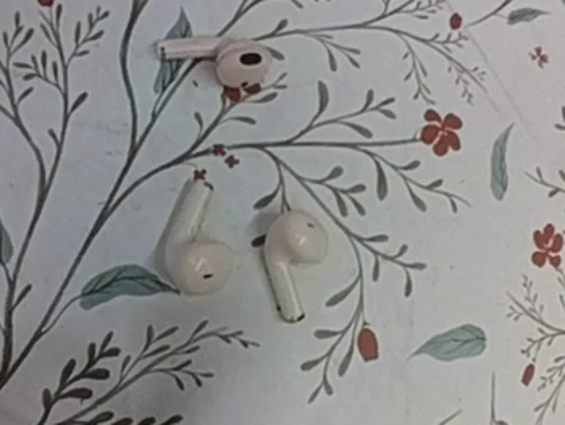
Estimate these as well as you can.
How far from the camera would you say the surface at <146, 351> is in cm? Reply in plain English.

14.5cm from the camera.

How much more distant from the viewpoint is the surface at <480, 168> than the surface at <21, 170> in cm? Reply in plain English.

Something like 4.9cm.

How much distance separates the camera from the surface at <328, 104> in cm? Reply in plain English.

I'd estimate 17.4cm.

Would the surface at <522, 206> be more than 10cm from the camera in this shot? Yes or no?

Yes

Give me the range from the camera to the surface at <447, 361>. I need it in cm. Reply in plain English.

Roughly 17.5cm.

